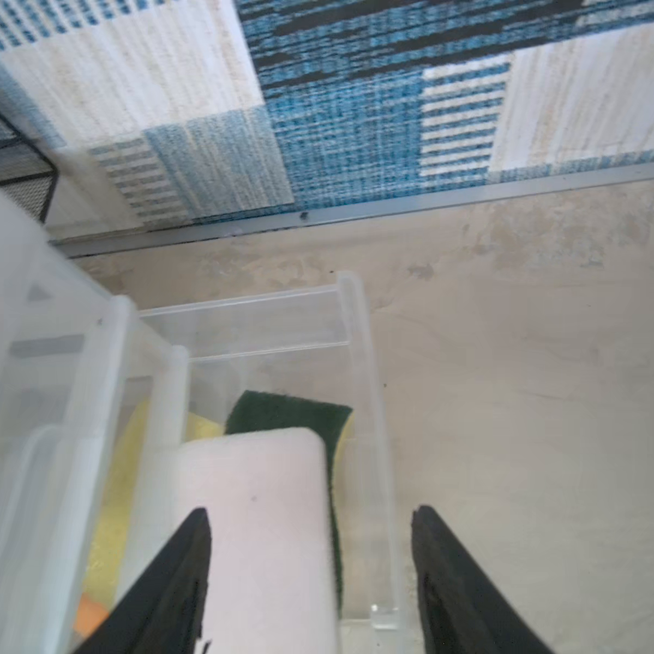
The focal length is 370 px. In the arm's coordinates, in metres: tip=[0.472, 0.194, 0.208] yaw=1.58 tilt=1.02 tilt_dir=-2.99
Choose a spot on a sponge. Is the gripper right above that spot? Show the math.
Sponge: pixel (261, 410)
Going straight down, the gripper lands at: (372, 552)
Gap right in the picture ≈ -0.053 m
Gap up in the picture ≈ 0.066 m
Picture right, in the arm's axes = (cos(yaw), sin(yaw)) = (cos(1.58), sin(1.58)) = (-0.009, 1.000)
Picture up, in the arm's axes = (-sin(yaw), cos(yaw)) = (-1.000, -0.009)
Move = gap right * picture right + gap up * picture up = -0.053 * (-0.009, 1.000) + 0.066 * (-1.000, -0.009) = (-0.066, -0.054) m
Target = tip + move = (0.472, 0.194) + (-0.066, -0.054) = (0.406, 0.140) m
Distance to move = sqrt((-0.066)^2 + (-0.054)^2) = 0.085 m
Lined up (within 0.02 m)? 0.085 >= 0.02, so no
